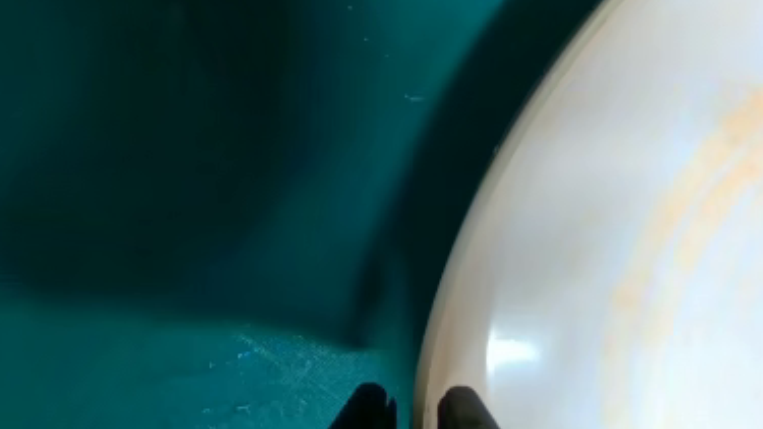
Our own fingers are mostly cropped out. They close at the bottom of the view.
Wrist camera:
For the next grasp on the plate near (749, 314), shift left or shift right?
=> Right
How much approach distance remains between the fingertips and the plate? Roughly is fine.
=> About 2 centimeters
